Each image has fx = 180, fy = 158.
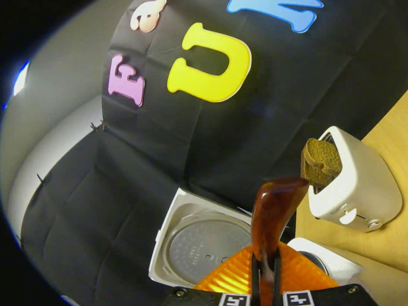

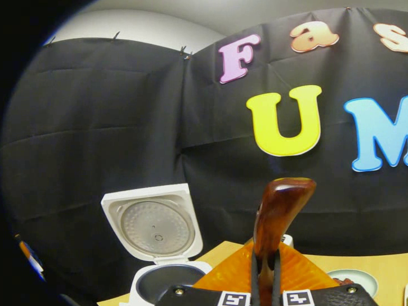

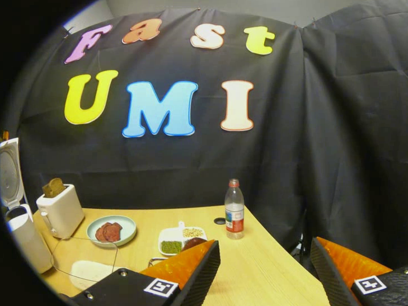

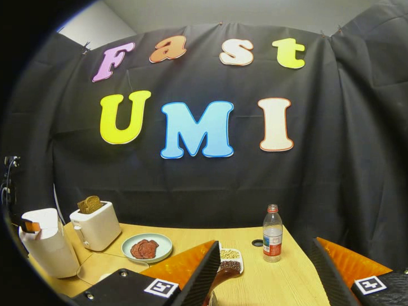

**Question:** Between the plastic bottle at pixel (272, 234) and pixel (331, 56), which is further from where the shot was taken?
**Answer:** pixel (331, 56)

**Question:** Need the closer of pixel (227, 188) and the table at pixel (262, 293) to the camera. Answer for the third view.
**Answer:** the table at pixel (262, 293)

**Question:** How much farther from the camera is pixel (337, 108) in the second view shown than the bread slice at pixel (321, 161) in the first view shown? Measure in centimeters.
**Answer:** 26.0 centimeters

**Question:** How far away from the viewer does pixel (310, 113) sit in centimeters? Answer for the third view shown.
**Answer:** approx. 72.8 centimeters

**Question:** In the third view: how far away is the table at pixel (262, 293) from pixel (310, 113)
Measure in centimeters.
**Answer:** approx. 83.5 centimeters

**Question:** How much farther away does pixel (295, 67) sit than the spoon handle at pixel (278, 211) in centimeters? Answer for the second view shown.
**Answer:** approx. 57.9 centimeters

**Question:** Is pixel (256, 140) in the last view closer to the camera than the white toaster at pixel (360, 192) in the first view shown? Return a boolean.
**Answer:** false

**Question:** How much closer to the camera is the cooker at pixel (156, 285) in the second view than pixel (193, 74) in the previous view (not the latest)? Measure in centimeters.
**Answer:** 50.1 centimeters

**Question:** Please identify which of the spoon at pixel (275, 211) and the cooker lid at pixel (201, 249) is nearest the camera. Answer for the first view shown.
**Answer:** the spoon

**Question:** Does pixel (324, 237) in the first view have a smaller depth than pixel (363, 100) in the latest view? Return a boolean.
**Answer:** true

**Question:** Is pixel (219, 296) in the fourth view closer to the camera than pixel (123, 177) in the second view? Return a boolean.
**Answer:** true

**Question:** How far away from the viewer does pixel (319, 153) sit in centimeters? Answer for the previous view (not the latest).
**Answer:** approx. 65.9 centimeters

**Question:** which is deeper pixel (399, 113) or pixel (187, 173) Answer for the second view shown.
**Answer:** pixel (187, 173)

